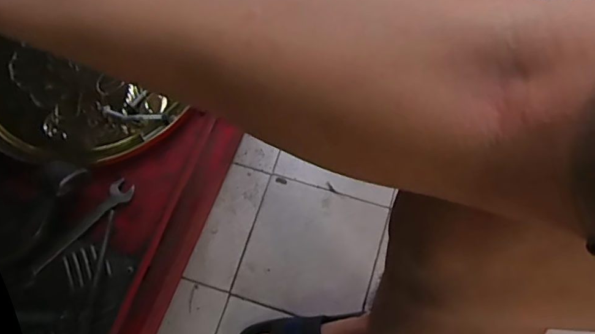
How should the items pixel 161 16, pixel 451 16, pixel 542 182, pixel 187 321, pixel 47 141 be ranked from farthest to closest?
pixel 187 321
pixel 47 141
pixel 161 16
pixel 451 16
pixel 542 182

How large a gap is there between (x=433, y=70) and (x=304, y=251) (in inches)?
22.88

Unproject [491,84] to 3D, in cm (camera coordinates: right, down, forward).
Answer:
(6.5, -2.7, 15.0)

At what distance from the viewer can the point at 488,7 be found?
159 millimetres

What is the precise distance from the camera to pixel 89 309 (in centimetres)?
36.2

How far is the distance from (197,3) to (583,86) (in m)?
0.152

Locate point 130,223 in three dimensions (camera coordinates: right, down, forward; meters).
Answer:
(-0.148, 0.050, 0.404)

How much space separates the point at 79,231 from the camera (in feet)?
1.309

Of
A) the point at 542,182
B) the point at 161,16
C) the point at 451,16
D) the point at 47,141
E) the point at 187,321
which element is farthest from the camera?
the point at 187,321

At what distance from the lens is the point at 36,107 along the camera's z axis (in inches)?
17.52

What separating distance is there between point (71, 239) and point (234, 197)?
0.372m

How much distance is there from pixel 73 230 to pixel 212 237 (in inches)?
13.42

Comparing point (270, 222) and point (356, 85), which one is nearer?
point (356, 85)

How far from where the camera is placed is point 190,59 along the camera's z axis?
19.4 cm

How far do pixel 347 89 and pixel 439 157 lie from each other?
41 mm

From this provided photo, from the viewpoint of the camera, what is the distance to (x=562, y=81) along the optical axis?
5.21 inches

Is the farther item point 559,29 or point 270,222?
point 270,222

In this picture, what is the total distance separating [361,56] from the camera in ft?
0.546

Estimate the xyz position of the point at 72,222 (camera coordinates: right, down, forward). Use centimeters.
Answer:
(-19.7, 4.9, 39.9)

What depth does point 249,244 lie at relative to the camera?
2.371 feet

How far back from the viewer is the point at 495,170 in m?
0.147

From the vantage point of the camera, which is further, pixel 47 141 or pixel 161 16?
pixel 47 141

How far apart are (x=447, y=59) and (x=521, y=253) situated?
0.082 metres
